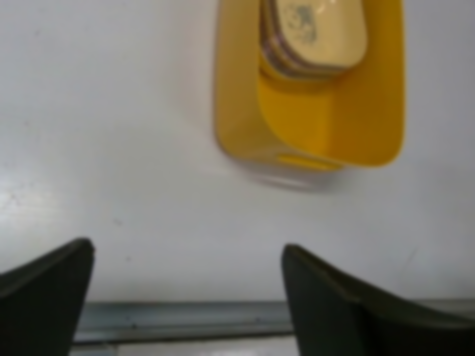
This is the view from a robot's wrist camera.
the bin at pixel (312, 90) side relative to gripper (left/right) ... right
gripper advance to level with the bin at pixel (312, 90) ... 14.5 in
